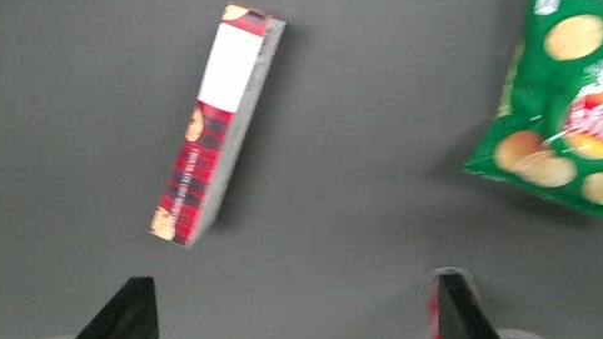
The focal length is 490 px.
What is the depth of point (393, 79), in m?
0.490
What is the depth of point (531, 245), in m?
0.491
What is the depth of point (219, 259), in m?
0.541
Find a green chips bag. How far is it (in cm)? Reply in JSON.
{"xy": [581, 115], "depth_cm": 38.9}
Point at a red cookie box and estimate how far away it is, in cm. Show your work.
Location: (219, 123)
Edge pixels: (174, 241), (257, 10)
Span in pixels = √((257 - 174)² + (241 - 10)²) = 245 px
Physical span ≈ 22.7 cm
Depth = focal length · physical span / span in pixels = 490 · 22.7 / 245 = 45.4 cm
